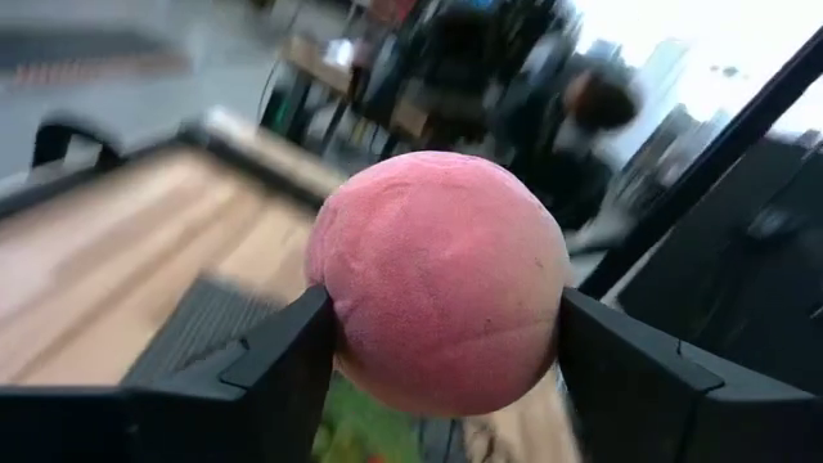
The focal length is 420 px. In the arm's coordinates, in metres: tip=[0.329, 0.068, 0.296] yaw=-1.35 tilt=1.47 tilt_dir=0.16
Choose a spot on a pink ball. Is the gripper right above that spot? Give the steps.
Pink ball: at (439, 259)
Going straight down, the gripper lands at: (452, 307)
Gap right in the picture ~ -0.015 m
Gap up in the picture ~ -0.010 m (measured parallel to the ground, though from here the point appears above the landing spot)
Picture right, in the arm's axes = (cos(yaw), sin(yaw)) = (cos(-1.35), sin(-1.35)) = (0.219, -0.976)
Picture up, in the arm's axes = (-sin(yaw), cos(yaw)) = (0.976, 0.219)
Move = gap right * picture right + gap up * picture up = -0.015 * (0.219, -0.976) + (-0.010) * (0.976, 0.219) = (-0.013, 0.012) m
Target = tip + move = (0.329, 0.068) + (-0.013, 0.012) = (0.316, 0.080) m
Distance to move = sqrt((-0.013)**2 + 0.012**2) = 0.018 m
Lined up (within 0.02 m)? 0.018 < 0.02, so yes
